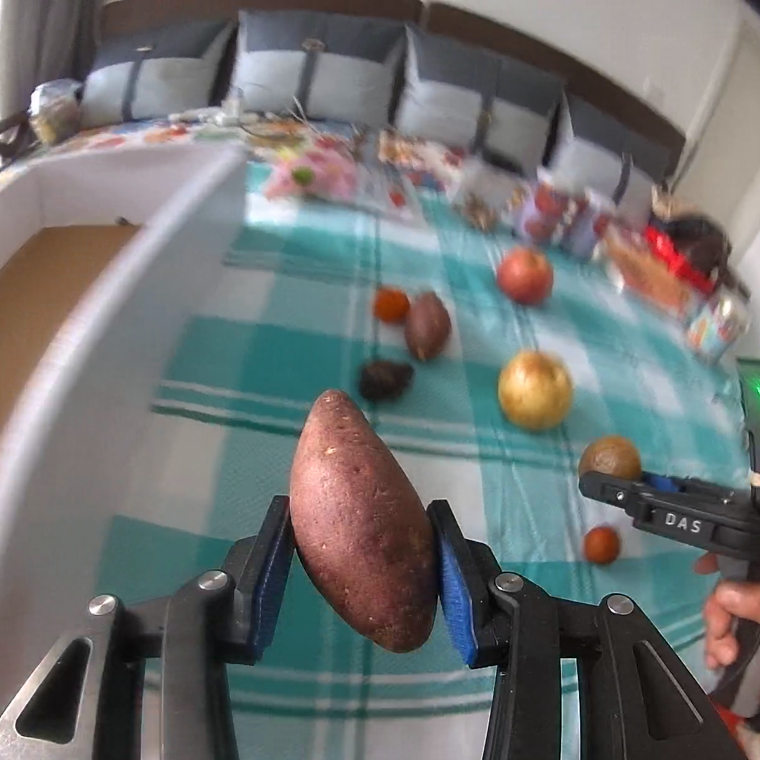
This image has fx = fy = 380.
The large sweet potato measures 0.036 metres across.
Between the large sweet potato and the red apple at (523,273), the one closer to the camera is the large sweet potato.
